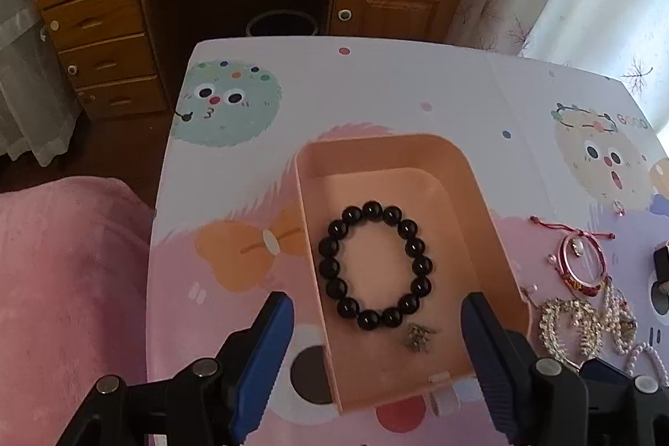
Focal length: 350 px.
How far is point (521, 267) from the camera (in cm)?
28.0
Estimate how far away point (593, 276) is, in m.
0.288
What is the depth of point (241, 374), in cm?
7.5
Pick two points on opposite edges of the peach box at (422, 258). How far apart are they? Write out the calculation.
Real size ≈ 13.1 cm
Endpoints: (317, 279), (501, 243)
Apparent size = √((501 - 317)² + (279 - 243)²) = 187 px
